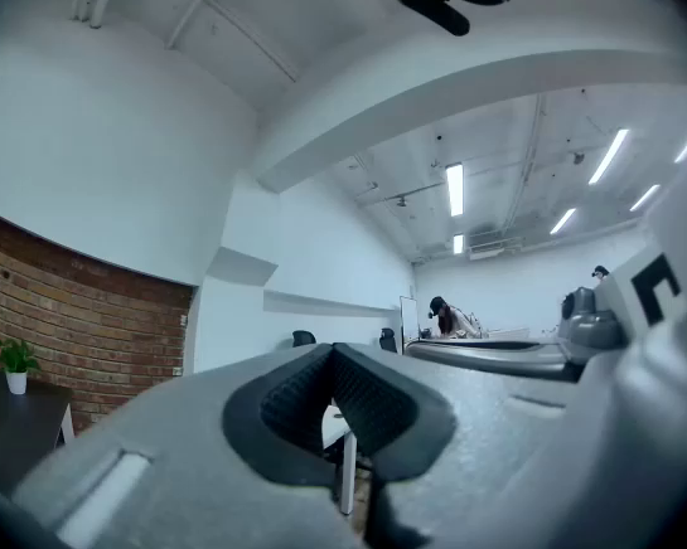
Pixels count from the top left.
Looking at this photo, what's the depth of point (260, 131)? approximately 124.7 cm
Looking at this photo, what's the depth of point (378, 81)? approximately 65.3 cm
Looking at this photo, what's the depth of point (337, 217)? approximately 228.1 cm
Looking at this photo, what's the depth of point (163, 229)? approximately 72.5 cm
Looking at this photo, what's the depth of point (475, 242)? approximately 460.5 cm
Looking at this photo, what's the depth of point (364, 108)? approximately 66.7 cm
